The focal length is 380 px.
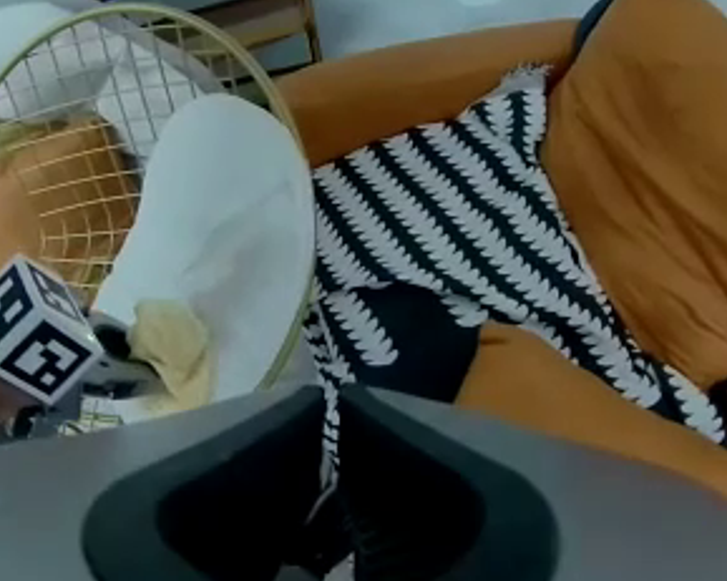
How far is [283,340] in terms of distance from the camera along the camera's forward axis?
371 millimetres

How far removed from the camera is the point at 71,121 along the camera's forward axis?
0.47 meters

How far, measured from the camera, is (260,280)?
37.1cm

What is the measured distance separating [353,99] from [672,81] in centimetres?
44.8

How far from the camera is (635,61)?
37.8cm

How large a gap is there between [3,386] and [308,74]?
1.840 feet

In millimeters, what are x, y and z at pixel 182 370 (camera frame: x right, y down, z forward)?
(-187, 90, 381)

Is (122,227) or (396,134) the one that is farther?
(396,134)

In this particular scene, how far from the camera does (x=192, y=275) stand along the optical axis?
40.8cm

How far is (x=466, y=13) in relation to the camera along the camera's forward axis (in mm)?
929

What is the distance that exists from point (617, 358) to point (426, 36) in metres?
1.30

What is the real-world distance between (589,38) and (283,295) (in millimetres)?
591

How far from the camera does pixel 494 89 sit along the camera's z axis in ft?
1.85

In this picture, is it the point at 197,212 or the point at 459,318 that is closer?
the point at 197,212

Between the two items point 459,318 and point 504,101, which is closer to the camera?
point 459,318

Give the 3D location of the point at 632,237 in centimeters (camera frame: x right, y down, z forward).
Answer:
(35.3, -5.4, 44.4)

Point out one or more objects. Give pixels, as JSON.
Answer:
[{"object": "sofa", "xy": [715, 194]}]

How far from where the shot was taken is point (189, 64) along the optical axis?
47.5 centimetres
